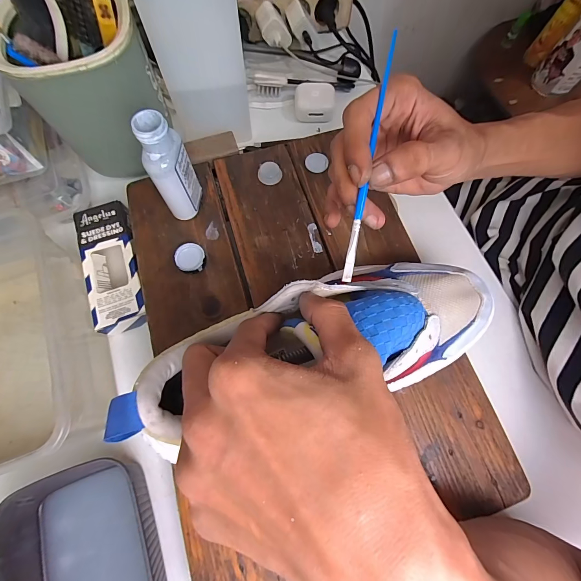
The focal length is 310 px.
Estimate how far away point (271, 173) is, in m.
0.35
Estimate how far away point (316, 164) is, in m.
0.35
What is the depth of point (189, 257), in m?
0.31
